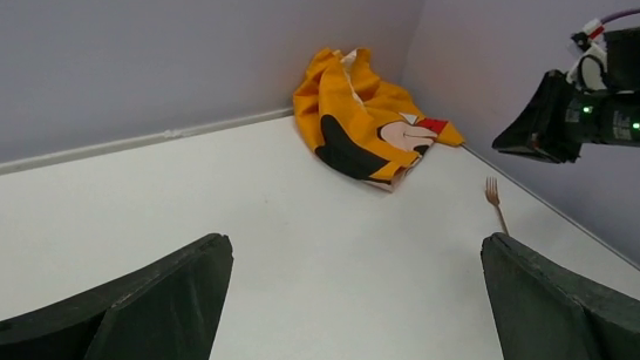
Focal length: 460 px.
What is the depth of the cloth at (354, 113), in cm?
88.5
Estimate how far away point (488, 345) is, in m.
0.56
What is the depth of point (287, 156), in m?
0.77
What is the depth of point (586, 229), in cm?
86.0
